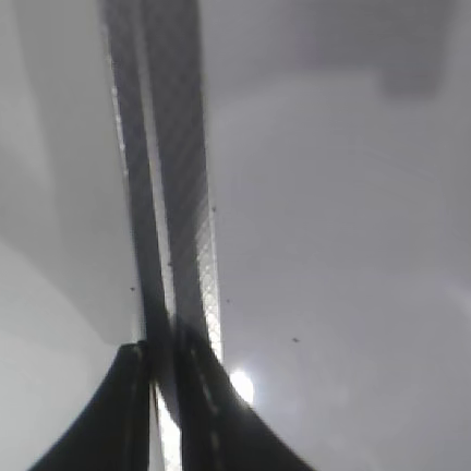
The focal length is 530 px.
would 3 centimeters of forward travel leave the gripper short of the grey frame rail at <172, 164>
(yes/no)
No
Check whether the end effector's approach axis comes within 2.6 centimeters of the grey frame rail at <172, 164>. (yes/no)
No
